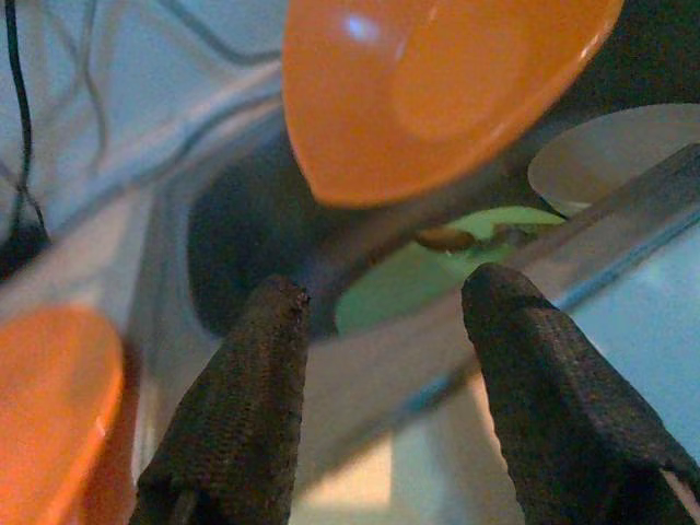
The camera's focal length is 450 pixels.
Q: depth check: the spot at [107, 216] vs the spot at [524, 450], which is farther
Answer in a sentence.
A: The spot at [107, 216] is further.
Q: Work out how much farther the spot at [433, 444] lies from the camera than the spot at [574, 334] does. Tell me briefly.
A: About 39 mm.
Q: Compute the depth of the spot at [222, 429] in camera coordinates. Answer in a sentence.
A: It's roughly 60 mm from the lens.
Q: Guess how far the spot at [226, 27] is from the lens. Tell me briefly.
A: About 456 mm.
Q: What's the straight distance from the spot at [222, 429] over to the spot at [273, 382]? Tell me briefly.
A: Around 12 mm.
